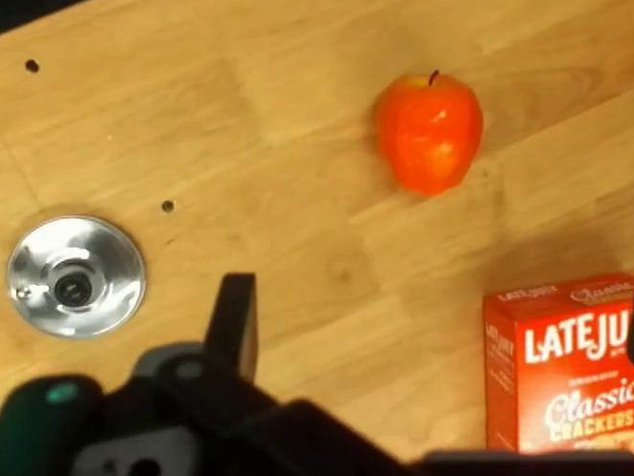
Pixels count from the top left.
Prompt: Compute the depth of the spot at [95, 335] in camera coordinates.
Response: 52.4 cm

Prompt: Between the spot at [238, 439] and the spot at [103, 271], how much farther out is the latter?
Response: 41.1 cm

Prompt: Distance of the spot at [294, 302] from the lens?
Response: 56.0 cm

Prompt: Does the camera see the spot at [353, 465] from a shorter distance than the spot at [603, 127]? Reply YES or NO.
Response: YES

